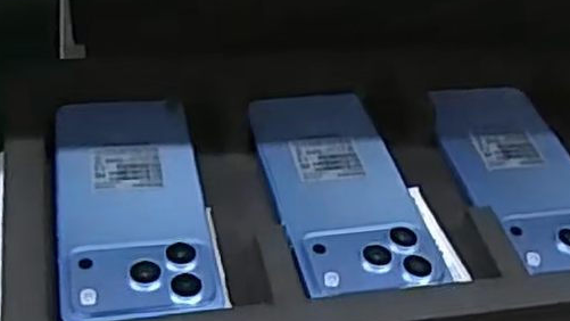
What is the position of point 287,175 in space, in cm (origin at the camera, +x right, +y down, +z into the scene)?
(0.1, 0.8, 44.8)

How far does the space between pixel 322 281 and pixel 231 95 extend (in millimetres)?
140

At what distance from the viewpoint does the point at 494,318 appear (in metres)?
0.385

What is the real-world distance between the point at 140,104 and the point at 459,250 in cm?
19.5

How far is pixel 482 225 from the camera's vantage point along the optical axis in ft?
1.375

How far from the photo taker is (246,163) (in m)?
0.461

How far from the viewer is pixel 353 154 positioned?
46.8 centimetres

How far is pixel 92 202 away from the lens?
41.2 centimetres

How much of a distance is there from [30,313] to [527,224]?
25.8 centimetres

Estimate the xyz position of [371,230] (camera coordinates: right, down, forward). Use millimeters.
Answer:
(44, 36, 424)

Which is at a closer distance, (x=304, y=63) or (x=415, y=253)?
(x=415, y=253)

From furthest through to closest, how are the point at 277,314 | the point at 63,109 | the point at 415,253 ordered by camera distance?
the point at 63,109 → the point at 415,253 → the point at 277,314

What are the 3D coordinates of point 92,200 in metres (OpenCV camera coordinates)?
(-0.096, 0.020, 0.412)

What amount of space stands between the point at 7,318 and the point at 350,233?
0.172 meters

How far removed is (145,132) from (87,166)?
0.042 metres

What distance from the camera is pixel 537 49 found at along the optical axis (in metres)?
0.534

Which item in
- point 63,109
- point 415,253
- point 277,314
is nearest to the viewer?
point 277,314

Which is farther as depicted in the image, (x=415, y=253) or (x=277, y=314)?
(x=415, y=253)

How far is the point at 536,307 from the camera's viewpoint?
398mm

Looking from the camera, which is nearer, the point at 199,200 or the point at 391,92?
the point at 199,200

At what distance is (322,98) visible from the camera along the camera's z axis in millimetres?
499

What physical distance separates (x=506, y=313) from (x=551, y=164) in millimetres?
131

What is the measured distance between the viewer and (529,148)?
1.617 ft
